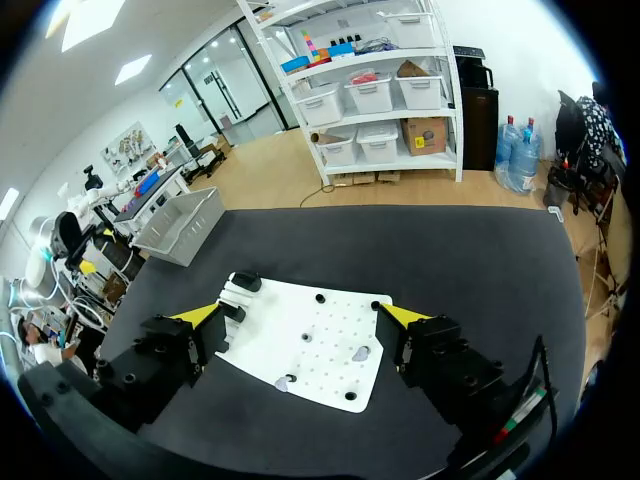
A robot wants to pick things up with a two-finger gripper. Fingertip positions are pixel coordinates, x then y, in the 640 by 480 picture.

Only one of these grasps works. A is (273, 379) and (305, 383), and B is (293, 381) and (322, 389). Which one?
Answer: A

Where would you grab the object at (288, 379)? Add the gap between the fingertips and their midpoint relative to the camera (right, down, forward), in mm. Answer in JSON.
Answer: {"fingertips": [[284, 398], [294, 366]], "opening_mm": 47, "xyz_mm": [-23, 188, 217]}

